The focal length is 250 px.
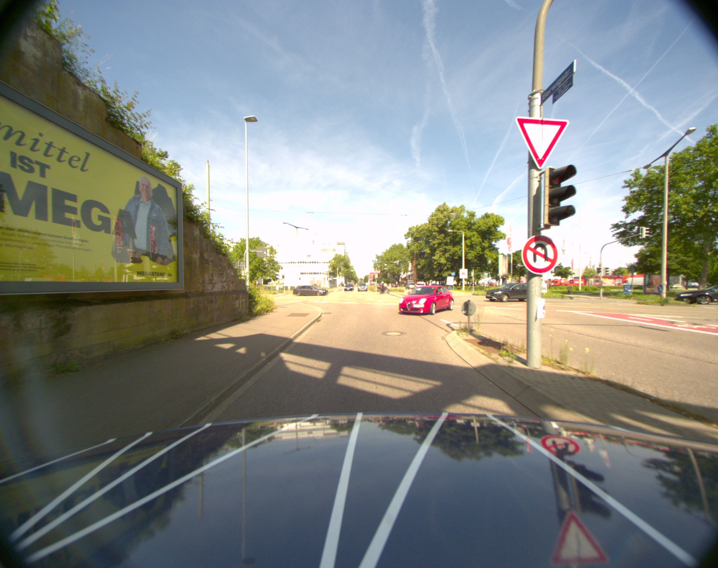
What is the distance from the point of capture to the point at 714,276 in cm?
2578

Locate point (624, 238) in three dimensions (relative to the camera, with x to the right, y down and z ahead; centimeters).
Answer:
(2274, -413, 2170)

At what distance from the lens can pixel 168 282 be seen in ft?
20.7

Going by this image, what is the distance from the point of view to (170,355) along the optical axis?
574cm

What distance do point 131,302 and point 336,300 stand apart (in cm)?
1855

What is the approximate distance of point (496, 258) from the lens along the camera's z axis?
194 feet

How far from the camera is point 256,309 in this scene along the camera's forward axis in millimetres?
11439

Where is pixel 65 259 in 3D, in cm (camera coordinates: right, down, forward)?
(-481, -45, 410)

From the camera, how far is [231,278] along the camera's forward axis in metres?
9.87

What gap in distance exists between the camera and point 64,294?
13.2 ft

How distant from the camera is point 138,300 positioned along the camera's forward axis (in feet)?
18.8

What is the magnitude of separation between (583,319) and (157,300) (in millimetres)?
15893

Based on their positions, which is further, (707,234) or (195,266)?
(707,234)

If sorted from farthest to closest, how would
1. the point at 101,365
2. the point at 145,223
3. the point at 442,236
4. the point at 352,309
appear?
the point at 442,236, the point at 352,309, the point at 145,223, the point at 101,365

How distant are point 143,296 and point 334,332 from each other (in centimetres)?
522

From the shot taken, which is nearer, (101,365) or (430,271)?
(101,365)

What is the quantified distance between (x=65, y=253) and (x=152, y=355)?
264 cm

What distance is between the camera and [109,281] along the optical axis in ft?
15.8

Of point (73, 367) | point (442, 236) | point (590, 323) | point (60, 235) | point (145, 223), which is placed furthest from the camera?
point (442, 236)

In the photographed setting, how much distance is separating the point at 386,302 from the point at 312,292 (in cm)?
1434

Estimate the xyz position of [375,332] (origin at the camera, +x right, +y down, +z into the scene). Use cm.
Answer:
(51, 156, 869)

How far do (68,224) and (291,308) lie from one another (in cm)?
1298

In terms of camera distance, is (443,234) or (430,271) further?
(430,271)
